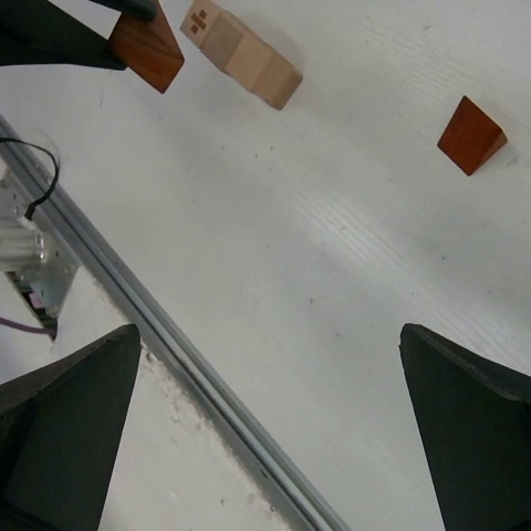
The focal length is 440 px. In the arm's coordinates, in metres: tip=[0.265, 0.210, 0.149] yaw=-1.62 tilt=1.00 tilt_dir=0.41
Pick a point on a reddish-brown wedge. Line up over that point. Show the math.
Reddish-brown wedge: pixel (469, 136)
Where the gripper would land: (415, 295)
Offset right in the image ≈ 0.035 m
Offset up in the image ≈ 0.093 m
Image right, in the arm's axes = (cos(yaw), sin(yaw)) = (cos(-1.62), sin(-1.62)) = (-0.049, -0.999)
Image up, in the arm's axes = (-sin(yaw), cos(yaw)) = (0.999, -0.049)
Move = offset right × image right + offset up × image up = 0.035 × (-0.049, -0.999) + 0.093 × (0.999, -0.049) = (0.091, -0.040) m
Goal = tip + move = (0.265, 0.210) + (0.091, -0.040) = (0.356, 0.170) m
Length of the move = √(0.091² + (-0.040)²) = 0.099 m
Lined up already (within 0.02 m)? 0.099 ≥ 0.02, so no
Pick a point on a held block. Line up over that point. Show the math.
Held block: pixel (148, 50)
Where the gripper would land: (415, 295)
Offset right in the image ≈ -0.130 m
Offset up in the image ≈ 0.151 m
Image right, in the arm's axes = (cos(yaw), sin(yaw)) = (cos(-1.62), sin(-1.62)) = (-0.049, -0.999)
Image up, in the arm's axes = (-sin(yaw), cos(yaw)) = (0.999, -0.049)
Move = offset right × image right + offset up × image up = -0.130 × (-0.049, -0.999) + 0.151 × (0.999, -0.049) = (0.157, 0.122) m
Goal = tip + move = (0.265, 0.210) + (0.157, 0.122) = (0.422, 0.332) m
Length of the move = √(0.157² + 0.122²) = 0.199 m
Lined up already (within 0.02 m)? 0.199 ≥ 0.02, so no
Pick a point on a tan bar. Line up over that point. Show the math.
Tan bar: pixel (242, 52)
Where the gripper would land: (415, 295)
Offset right in the image ≈ -0.103 m
Offset up in the image ≈ 0.165 m
Image right, in the arm's axes = (cos(yaw), sin(yaw)) = (cos(-1.62), sin(-1.62)) = (-0.049, -0.999)
Image up, in the arm's axes = (-sin(yaw), cos(yaw)) = (0.999, -0.049)
Move = offset right × image right + offset up × image up = -0.103 × (-0.049, -0.999) + 0.165 × (0.999, -0.049) = (0.170, 0.095) m
Goal = tip + move = (0.265, 0.210) + (0.170, 0.095) = (0.435, 0.305) m
Length of the move = √(0.170² + 0.095²) = 0.195 m
Lined up already (within 0.02 m)? 0.195 ≥ 0.02, so no
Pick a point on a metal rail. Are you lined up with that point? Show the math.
Metal rail: pixel (135, 298)
Where the gripper would land: (415, 295)
Offset right in the image ≈ -0.281 m
Offset up in the image ≈ -0.014 m
Image right, in the arm's axes = (cos(yaw), sin(yaw)) = (cos(-1.62), sin(-1.62)) = (-0.049, -0.999)
Image up, in the arm's axes = (-sin(yaw), cos(yaw)) = (0.999, -0.049)
Move = offset right × image right + offset up × image up = -0.281 × (-0.049, -0.999) + (-0.014) × (0.999, -0.049) = (0.000, 0.281) m
Goal = tip + move = (0.265, 0.210) + (0.000, 0.281) = (0.265, 0.491) m
Length of the move = √(0.000² + 0.281²) = 0.281 m
Lined up (within 0.02 m)? 0.281 ≥ 0.02, so no
